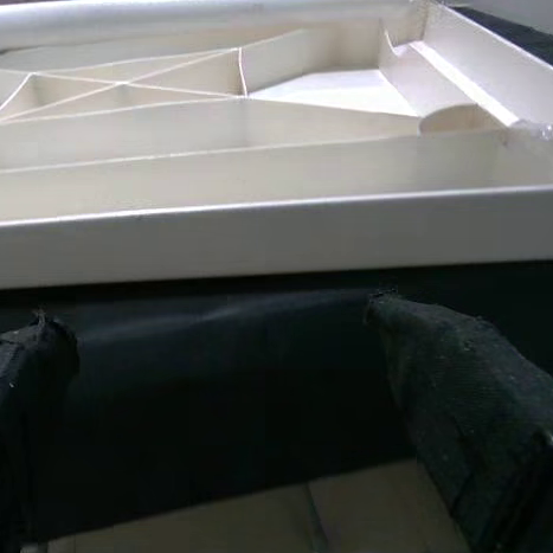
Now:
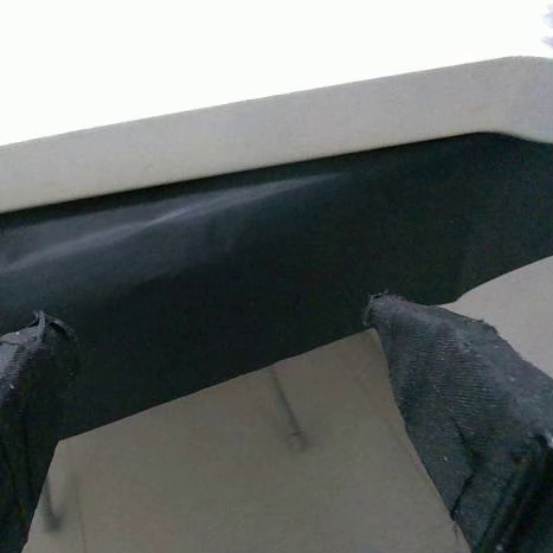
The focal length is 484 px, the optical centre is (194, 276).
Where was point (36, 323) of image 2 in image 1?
on the gripper
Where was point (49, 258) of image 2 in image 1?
hidden
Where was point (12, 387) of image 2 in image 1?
on the gripper
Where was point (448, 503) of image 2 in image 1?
on the gripper
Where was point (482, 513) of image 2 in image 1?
on the gripper
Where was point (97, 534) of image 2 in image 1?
out of view
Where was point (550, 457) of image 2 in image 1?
on the gripper
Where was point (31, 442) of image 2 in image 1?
on the gripper
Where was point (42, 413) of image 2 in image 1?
on the gripper
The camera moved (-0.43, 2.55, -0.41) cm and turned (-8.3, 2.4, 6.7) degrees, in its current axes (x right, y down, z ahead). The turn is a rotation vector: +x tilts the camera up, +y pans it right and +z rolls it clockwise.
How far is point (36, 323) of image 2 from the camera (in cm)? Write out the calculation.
Match in image 1: it moves with the camera, so can't triangulate
Depth ≈ 9.7 cm
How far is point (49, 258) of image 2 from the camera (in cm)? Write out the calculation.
Match in image 1: hidden, so can't triangulate
Depth ≈ 20.3 cm
